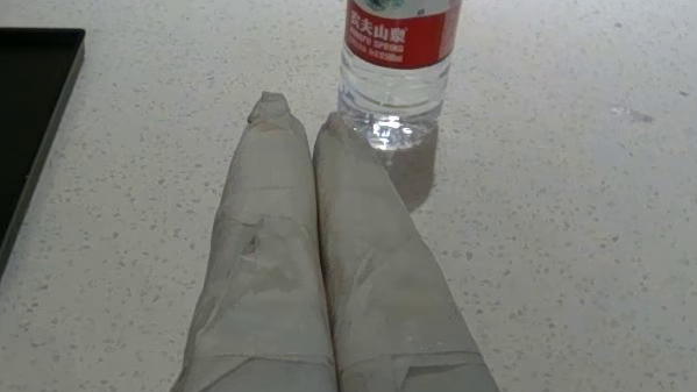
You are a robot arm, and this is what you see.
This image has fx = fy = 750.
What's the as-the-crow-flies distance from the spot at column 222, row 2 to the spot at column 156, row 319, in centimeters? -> That's roughly 30 centimeters.
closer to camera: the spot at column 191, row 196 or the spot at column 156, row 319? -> The spot at column 156, row 319 is nearer.
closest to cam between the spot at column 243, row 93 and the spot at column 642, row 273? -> Looks like the spot at column 642, row 273.
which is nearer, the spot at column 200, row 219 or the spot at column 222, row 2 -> Closer: the spot at column 200, row 219
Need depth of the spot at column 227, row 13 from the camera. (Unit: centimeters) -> Estimated at 56 centimeters.
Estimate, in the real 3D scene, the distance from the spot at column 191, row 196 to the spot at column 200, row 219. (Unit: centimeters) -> About 2 centimeters.
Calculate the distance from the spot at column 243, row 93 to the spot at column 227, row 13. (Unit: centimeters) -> About 10 centimeters.
